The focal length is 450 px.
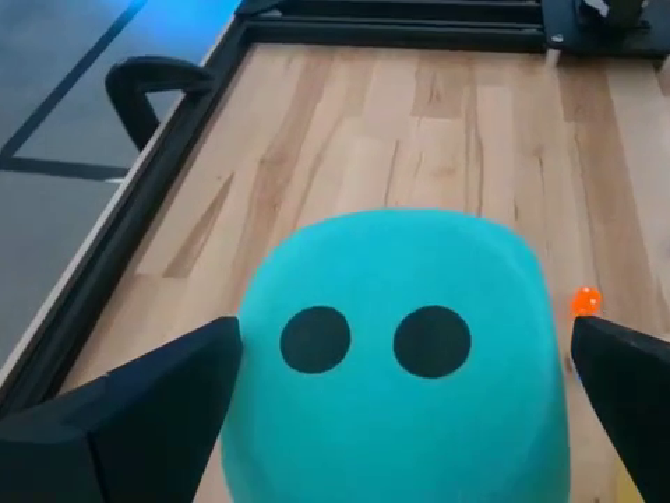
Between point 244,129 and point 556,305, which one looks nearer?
point 556,305

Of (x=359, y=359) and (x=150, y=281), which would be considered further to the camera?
(x=150, y=281)

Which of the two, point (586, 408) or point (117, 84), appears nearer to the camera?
point (586, 408)

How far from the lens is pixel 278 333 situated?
4.43 inches

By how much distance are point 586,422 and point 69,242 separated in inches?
65.36

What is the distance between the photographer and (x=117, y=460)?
0.066m

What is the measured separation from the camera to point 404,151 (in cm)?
37.4

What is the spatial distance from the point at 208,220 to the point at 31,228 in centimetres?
155.6

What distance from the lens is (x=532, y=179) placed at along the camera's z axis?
34.1 cm

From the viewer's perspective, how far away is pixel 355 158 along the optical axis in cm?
37.6

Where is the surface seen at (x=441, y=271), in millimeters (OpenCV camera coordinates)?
(28, 5, 115)

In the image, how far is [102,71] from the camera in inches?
84.67

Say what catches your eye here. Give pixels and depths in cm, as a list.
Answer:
- cyan die [402, 348]: 10.4 cm

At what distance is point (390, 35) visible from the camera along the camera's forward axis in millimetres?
458

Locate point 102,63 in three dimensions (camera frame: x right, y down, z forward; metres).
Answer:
(-1.079, -0.876, 2.192)

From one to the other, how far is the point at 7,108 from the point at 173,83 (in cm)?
210.3

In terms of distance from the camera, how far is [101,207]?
162.5 cm

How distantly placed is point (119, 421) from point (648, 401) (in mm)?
89
